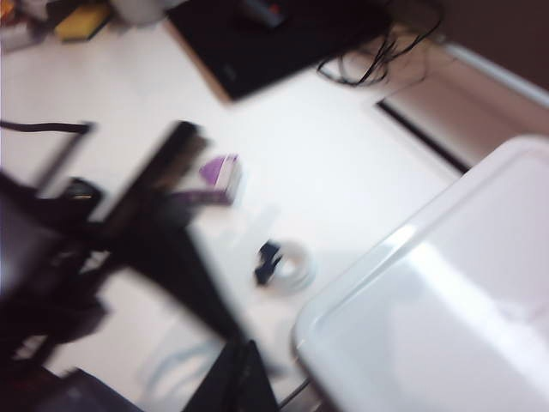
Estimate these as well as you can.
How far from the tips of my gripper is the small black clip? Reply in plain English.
Measured at the fingertips, my distance to the small black clip is 27.5 cm.
